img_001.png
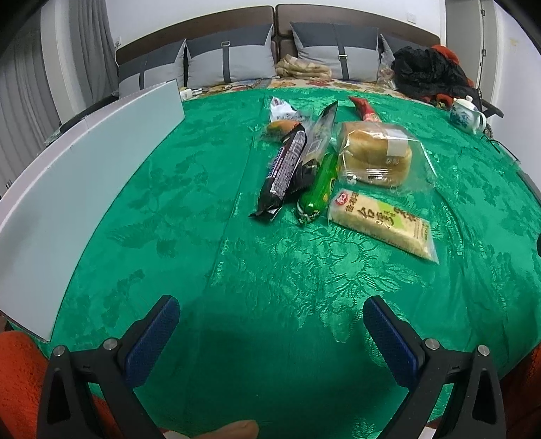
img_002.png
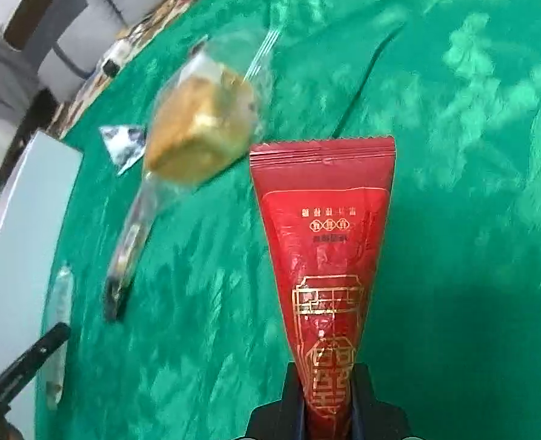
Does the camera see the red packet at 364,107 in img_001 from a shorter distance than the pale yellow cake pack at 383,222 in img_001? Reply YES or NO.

NO.

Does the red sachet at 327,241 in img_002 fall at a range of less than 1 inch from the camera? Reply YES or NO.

NO.

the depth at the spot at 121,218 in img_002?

The picture puts the spot at 121,218 in img_002 at a depth of 13.9 inches.

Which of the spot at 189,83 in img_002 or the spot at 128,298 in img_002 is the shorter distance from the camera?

Out of the spot at 189,83 in img_002 and the spot at 128,298 in img_002, closest to the camera is the spot at 189,83 in img_002.

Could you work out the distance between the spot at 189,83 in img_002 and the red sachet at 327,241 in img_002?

From the spot at 189,83 in img_002 to the red sachet at 327,241 in img_002 it is 7.5 inches.

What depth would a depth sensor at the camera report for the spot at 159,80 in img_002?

The range from the camera to the spot at 159,80 in img_002 is 18.0 inches.

